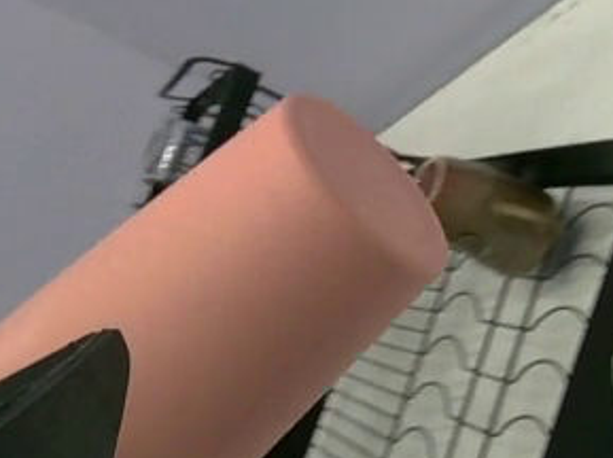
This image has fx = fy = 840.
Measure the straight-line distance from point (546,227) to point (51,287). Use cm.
Close to 36.9 cm.

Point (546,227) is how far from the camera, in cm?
52.8 cm or so.

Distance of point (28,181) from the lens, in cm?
Point (28,181) sits about 94.1 cm away.

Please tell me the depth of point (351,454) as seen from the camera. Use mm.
About 698 mm.

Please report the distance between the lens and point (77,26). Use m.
Approximately 1.010 m.

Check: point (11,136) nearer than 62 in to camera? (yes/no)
Yes.

